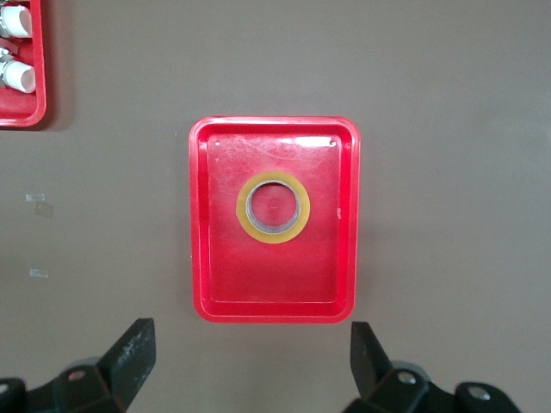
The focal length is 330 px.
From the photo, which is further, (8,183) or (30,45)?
(8,183)

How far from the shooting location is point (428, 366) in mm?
587

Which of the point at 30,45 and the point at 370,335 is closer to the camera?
the point at 370,335

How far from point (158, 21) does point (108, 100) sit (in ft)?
0.486

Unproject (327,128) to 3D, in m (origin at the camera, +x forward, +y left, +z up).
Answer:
(0.525, -0.079, 0.125)

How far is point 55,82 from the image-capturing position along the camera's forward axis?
0.535 metres

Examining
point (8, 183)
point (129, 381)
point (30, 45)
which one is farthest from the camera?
point (8, 183)

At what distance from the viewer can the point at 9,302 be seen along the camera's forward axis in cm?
57.9

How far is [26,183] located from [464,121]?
73.3cm

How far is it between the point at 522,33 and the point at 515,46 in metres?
0.022

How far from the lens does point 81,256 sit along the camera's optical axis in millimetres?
569

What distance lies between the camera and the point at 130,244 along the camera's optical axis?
1.857 ft

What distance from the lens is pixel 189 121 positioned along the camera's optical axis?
54.1cm

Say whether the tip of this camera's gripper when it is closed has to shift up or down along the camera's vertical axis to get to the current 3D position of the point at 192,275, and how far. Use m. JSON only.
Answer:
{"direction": "down", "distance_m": 0.051}

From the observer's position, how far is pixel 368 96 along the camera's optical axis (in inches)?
21.02

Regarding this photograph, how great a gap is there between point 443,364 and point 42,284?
72.0cm

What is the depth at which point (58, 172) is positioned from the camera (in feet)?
1.811

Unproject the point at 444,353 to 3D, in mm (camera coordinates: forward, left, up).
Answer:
(584, -295, -257)

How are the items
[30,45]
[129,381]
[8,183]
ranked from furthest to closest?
1. [8,183]
2. [30,45]
3. [129,381]

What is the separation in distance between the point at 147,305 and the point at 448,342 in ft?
1.744

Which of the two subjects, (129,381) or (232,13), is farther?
(232,13)

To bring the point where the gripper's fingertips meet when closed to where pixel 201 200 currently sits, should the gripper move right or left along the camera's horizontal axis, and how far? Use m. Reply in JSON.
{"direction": "left", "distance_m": 0.111}

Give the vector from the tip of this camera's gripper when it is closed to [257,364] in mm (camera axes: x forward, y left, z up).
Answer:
(427, 25, -219)

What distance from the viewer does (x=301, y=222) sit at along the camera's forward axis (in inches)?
20.05

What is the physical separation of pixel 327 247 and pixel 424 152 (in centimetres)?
22.3

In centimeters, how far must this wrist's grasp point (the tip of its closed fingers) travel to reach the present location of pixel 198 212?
38.6

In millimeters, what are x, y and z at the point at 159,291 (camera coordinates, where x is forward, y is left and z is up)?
(575, 205, -145)
